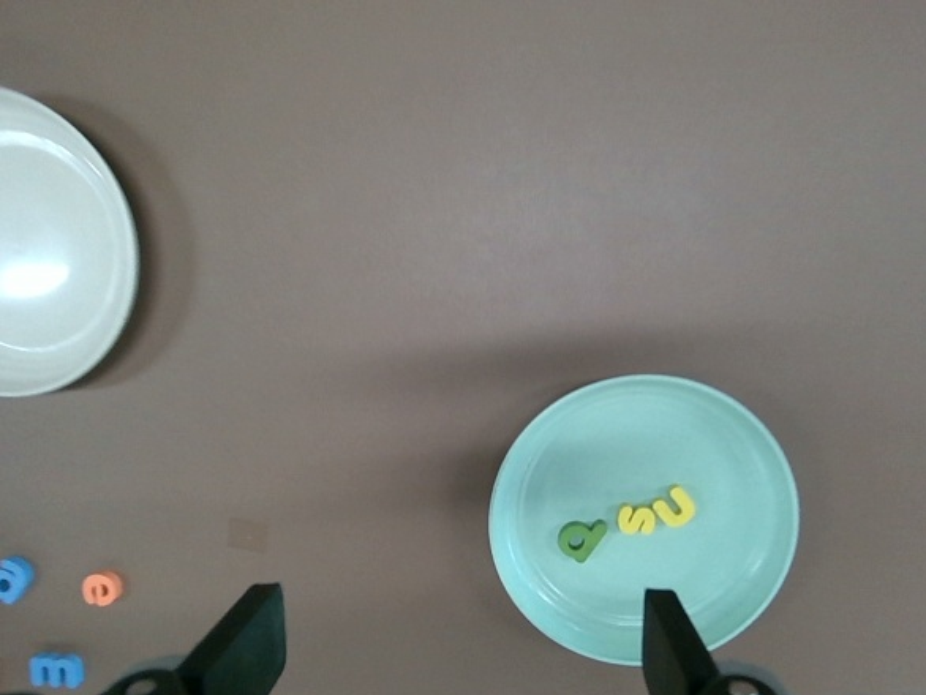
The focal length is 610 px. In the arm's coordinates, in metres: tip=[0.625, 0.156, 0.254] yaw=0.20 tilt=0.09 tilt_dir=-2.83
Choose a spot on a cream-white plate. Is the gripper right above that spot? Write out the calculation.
Cream-white plate: at (68, 236)
Where the gripper would land: (522, 421)
Error right in the image ~ -0.310 m
Error up in the image ~ 0.132 m
Image right, in the arm's axes = (cos(yaw), sin(yaw)) = (cos(0.20), sin(0.20)) = (0.980, 0.199)
Image up, in the arm's axes = (-sin(yaw), cos(yaw)) = (-0.199, 0.980)
Move = error right * image right + error up * image up = -0.310 * (0.980, 0.199) + 0.132 * (-0.199, 0.980) = (-0.330, 0.068) m
Goal = tip + move = (0.625, 0.156) + (-0.330, 0.068) = (0.295, 0.224) m
Distance to move = sqrt((-0.330)**2 + 0.068**2) = 0.337 m
Lined up (within 0.02 m)? 0.337 >= 0.02, so no
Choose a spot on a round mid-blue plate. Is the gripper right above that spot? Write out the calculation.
Round mid-blue plate: at (643, 482)
Where the gripper would land: (522, 421)
Error right in the image ~ 0.082 m
Error up in the image ~ -0.041 m
Image right, in the arm's axes = (cos(yaw), sin(yaw)) = (cos(0.20), sin(0.20)) = (0.980, 0.199)
Image up, in the arm's axes = (-sin(yaw), cos(yaw)) = (-0.199, 0.980)
Move = error right * image right + error up * image up = 0.082 * (0.980, 0.199) + (-0.041) * (-0.199, 0.980) = (0.089, -0.024) m
Goal = tip + move = (0.625, 0.156) + (0.089, -0.024) = (0.714, 0.132) m
Distance to move = sqrt(0.089**2 + (-0.024)**2) = 0.092 m
Lined up (within 0.02 m)? 0.092 >= 0.02, so no
